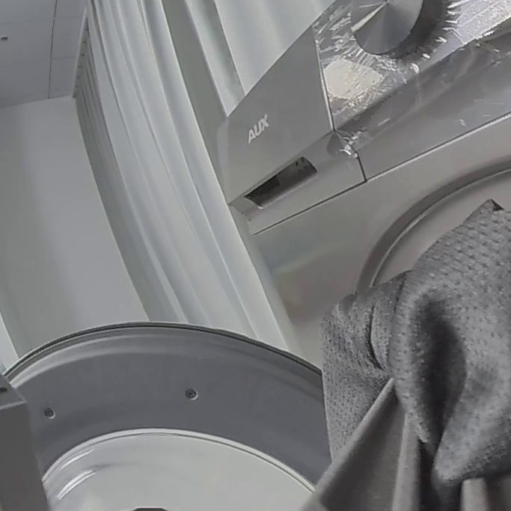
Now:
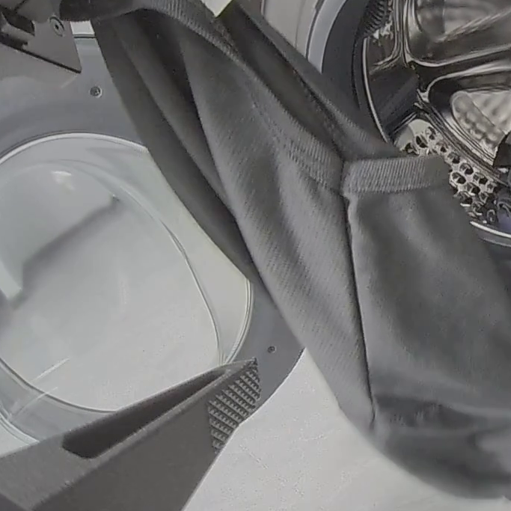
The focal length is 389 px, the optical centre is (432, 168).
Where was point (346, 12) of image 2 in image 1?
hidden
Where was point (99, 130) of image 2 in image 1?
[192, 429]
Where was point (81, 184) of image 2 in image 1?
[177, 478]
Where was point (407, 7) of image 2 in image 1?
hidden
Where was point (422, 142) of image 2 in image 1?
hidden
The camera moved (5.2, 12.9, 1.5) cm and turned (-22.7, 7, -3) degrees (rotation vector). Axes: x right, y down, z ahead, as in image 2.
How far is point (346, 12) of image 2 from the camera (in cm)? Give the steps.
In image 1: hidden, so can't triangulate
Depth ≈ 28.2 cm
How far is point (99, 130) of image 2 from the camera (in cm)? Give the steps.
In image 1: (192, 429)
Lens distortion: too large to triangulate
Depth ≈ 27.1 cm
